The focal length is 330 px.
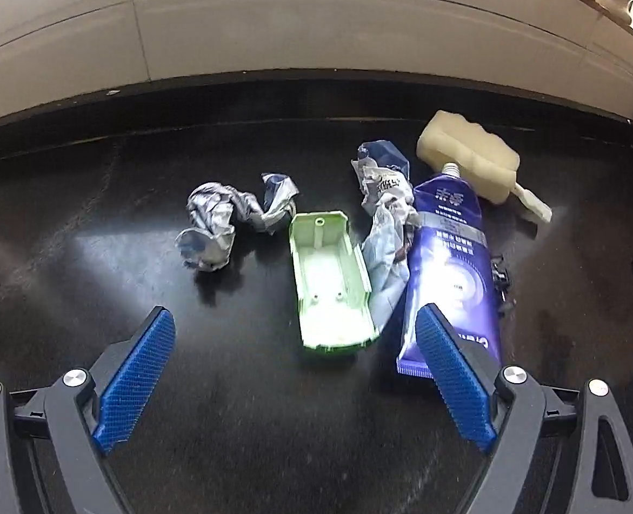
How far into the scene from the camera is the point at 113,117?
223 mm

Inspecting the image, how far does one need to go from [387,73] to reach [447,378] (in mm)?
244

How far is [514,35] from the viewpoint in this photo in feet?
0.71

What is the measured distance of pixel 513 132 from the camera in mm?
290

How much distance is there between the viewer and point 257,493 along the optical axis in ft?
0.41

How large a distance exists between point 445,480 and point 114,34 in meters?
0.36

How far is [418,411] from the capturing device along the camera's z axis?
0.15 m

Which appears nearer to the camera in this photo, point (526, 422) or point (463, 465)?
point (526, 422)

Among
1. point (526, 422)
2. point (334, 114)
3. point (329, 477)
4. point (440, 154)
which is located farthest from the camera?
point (334, 114)

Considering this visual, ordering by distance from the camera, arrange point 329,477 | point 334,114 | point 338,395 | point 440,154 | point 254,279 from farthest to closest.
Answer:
point 334,114 → point 440,154 → point 254,279 → point 338,395 → point 329,477

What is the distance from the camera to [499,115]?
280mm

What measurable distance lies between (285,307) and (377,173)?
0.313 ft

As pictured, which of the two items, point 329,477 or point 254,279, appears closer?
point 329,477

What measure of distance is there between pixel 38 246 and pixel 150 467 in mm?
169

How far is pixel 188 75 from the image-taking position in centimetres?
22.3

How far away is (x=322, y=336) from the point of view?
0.15 metres

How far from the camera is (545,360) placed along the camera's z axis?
16.8 centimetres

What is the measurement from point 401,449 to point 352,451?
24 millimetres

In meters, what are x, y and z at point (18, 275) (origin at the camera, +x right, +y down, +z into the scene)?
(-0.205, 0.021, 0.161)

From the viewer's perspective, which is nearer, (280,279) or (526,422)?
(526,422)

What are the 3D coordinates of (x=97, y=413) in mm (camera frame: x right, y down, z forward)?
(-52, 40, 61)

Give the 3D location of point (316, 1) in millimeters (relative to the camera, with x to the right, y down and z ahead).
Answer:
(4, -183, 188)

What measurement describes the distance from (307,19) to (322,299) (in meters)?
0.20
